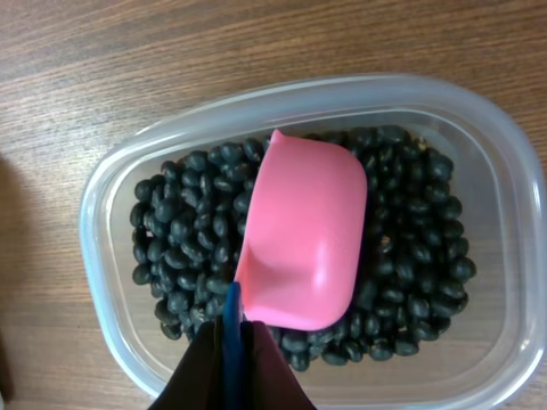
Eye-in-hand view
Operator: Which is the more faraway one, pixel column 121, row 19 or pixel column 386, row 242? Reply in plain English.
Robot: pixel column 121, row 19
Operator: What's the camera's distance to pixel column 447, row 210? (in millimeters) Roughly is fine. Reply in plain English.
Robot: About 152 millimetres.
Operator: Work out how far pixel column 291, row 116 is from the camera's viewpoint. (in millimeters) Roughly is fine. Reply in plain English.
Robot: Pixel column 291, row 116 sits about 125 millimetres away.
